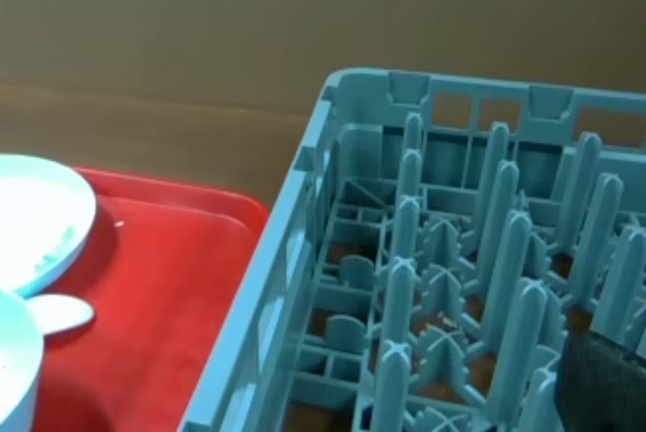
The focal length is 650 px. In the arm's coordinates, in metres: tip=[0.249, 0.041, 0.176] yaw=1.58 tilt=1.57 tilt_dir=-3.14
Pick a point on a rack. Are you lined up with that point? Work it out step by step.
Rack: at (575, 263)
Going straight down, the gripper lands: below the image
Offset right in the image ≈ 0.191 m
Offset up in the image ≈ 0.235 m
Image right, in the arm's axes = (cos(yaw), sin(yaw)) = (cos(1.58), sin(1.58)) = (-0.009, 1.000)
Image up, in the arm's axes = (-sin(yaw), cos(yaw)) = (-1.000, -0.009)
Move = offset right × image right + offset up × image up = 0.191 × (-0.009, 1.000) + 0.235 × (-1.000, -0.009) = (-0.237, 0.189) m
New position = tip + move = (0.249, 0.041) + (-0.237, 0.189) = (0.012, 0.230) m
Distance to move = √((-0.237)² + 0.189²) = 0.303 m
Lined up (within 0.02 m)? 0.303 ≥ 0.02, so no
